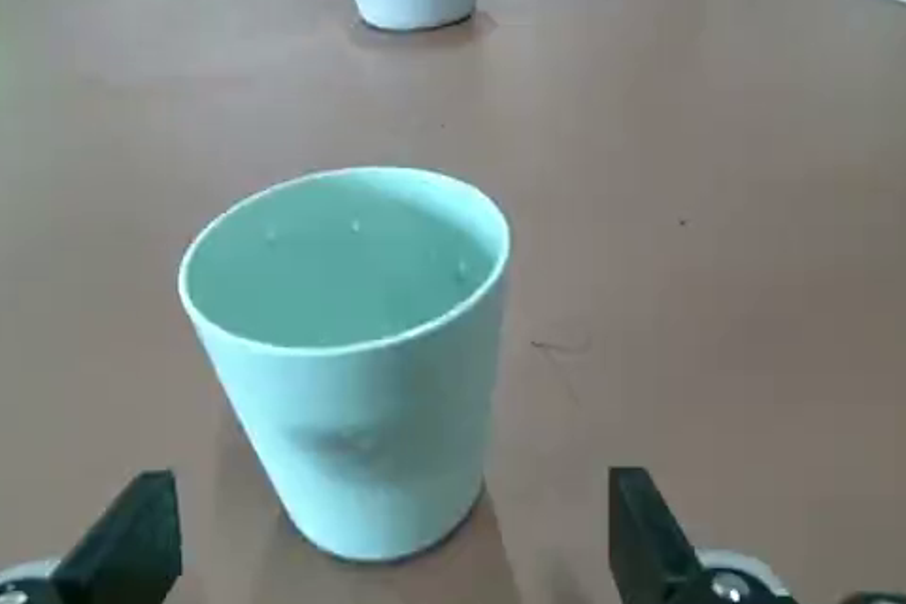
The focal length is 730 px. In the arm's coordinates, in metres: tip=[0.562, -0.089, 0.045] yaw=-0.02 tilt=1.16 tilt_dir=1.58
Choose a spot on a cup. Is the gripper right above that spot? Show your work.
Cup: at (353, 355)
Spot straight below the gripper: (400, 472)
Gap right in the picture ≈ -0.005 m
Gap up in the picture ≈ 0.000 m
Picture right, in the arm's axes = (cos(yaw), sin(yaw)) = (cos(-0.02), sin(-0.02)) = (1.000, -0.020)
Picture up, in the arm's axes = (-sin(yaw), cos(yaw)) = (0.020, 1.000)
Move = gap right × picture right + gap up × picture up = -0.005 × (1.000, -0.020) + 0.000 × (0.020, 1.000) = (-0.005, 0.000) m
Goal = tip + move = (0.562, -0.089) + (-0.005, 0.000) = (0.557, -0.089) m
Distance to move = √((-0.005)² + 0.000²) = 0.005 m
Lined up (within 0.02 m)? 0.005 < 0.02, so yes
